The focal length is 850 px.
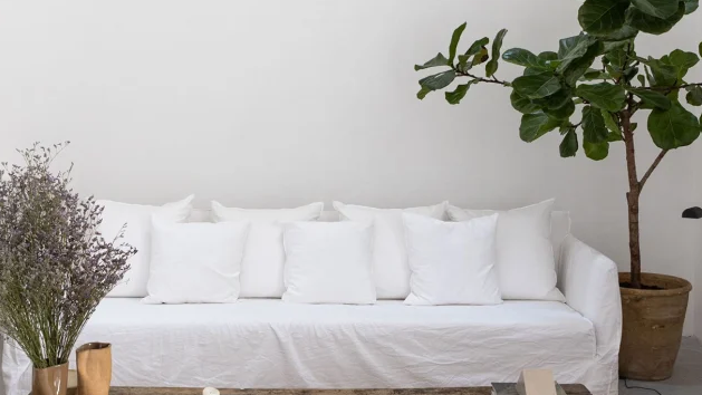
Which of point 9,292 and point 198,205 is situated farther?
point 198,205

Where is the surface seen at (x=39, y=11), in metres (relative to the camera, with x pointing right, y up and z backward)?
(-1.86, 1.11, -5.04)

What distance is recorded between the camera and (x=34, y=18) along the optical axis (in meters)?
5.04

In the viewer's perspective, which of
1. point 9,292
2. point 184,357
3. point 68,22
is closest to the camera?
point 9,292

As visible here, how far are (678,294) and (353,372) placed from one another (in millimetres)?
1727

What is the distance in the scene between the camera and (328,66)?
5.11 meters

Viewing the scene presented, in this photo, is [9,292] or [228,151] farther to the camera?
[228,151]

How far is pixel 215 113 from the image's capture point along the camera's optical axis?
512 cm

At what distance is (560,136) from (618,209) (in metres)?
0.57

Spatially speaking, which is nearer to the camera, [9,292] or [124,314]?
[9,292]

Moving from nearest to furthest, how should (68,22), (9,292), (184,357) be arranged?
(9,292) → (184,357) → (68,22)

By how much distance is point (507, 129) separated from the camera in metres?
5.16

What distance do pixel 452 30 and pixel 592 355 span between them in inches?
82.8

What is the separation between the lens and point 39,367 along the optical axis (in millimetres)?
2477

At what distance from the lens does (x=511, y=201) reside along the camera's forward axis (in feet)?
17.0

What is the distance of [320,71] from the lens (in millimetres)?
5111

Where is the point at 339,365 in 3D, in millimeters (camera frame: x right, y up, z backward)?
(-54, -801, -4083)

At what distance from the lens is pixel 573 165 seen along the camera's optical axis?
5.20m

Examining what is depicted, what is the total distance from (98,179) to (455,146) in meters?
2.17

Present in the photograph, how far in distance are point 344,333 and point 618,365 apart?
1.52m

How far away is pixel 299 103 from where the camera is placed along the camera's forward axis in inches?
202

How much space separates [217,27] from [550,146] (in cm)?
213

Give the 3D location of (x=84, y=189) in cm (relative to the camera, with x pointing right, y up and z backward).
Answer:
(-162, 5, -515)
